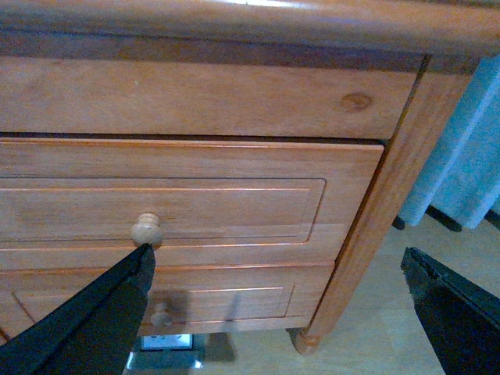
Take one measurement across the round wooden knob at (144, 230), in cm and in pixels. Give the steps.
True span ≈ 2.4 cm
Edge pixels: (131, 230), (162, 230)
Apparent span = 162 − 131 = 31 px
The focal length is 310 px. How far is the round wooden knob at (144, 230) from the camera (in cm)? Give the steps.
Depth = focal length × true span ÷ apparent span = 310 × 2.4 ÷ 31 = 24.0 cm
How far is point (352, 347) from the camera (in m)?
0.54
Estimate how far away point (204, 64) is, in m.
0.18
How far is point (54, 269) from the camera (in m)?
0.29
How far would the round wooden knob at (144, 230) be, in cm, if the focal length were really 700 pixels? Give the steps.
Depth = focal length × true span ÷ apparent span = 700 × 2.4 ÷ 31 = 54.2 cm
